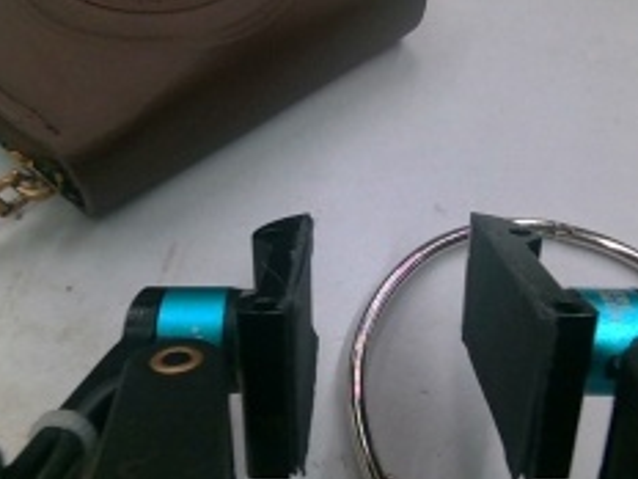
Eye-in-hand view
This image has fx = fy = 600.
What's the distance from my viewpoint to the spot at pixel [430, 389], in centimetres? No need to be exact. about 12cm
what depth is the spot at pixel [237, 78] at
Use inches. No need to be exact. about 5in
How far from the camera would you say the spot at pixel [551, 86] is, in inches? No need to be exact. about 6in
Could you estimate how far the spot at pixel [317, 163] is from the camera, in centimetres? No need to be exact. about 14cm
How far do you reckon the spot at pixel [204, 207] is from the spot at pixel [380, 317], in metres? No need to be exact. about 0.05m
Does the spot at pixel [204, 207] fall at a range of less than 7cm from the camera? no
